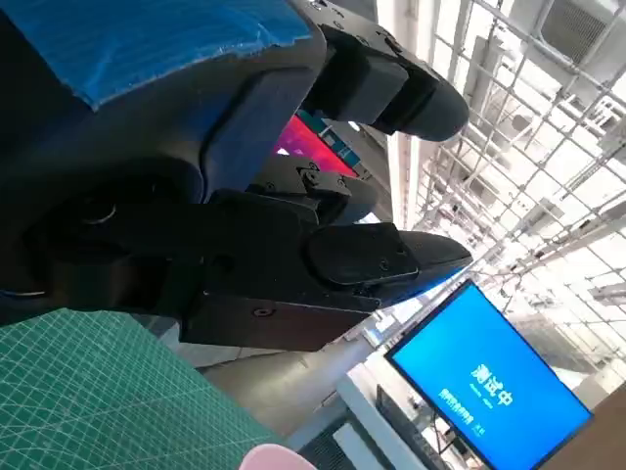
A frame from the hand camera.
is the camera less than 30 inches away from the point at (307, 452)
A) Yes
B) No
B
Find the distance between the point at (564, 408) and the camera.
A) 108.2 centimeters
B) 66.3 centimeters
A
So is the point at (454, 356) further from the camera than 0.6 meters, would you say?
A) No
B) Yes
B
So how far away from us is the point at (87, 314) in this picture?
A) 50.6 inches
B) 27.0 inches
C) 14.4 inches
C
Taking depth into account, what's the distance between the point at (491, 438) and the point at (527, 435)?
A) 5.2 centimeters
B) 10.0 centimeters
B
